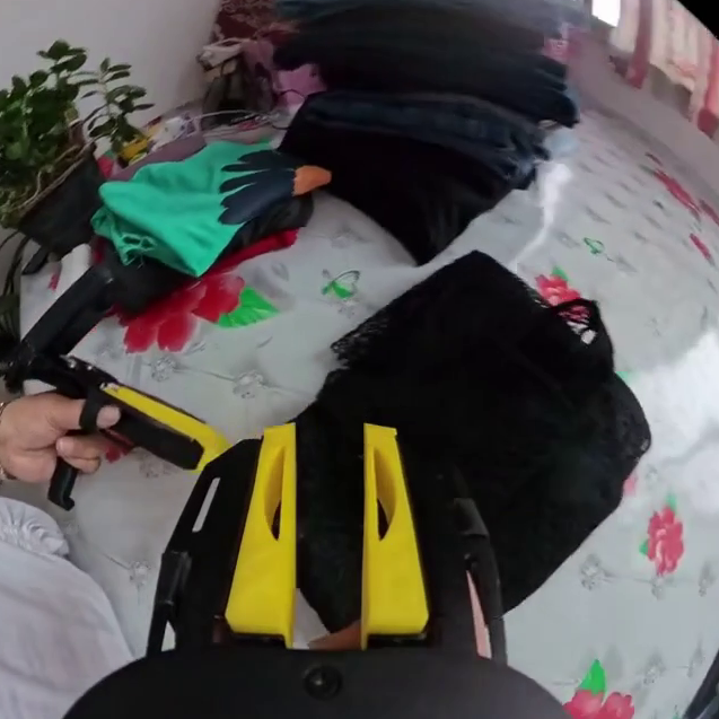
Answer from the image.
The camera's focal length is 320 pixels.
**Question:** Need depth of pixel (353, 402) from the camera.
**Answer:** It's roughly 28.8 cm from the lens.

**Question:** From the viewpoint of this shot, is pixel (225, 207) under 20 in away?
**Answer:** yes

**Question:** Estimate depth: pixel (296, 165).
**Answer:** The depth is 40.5 cm.

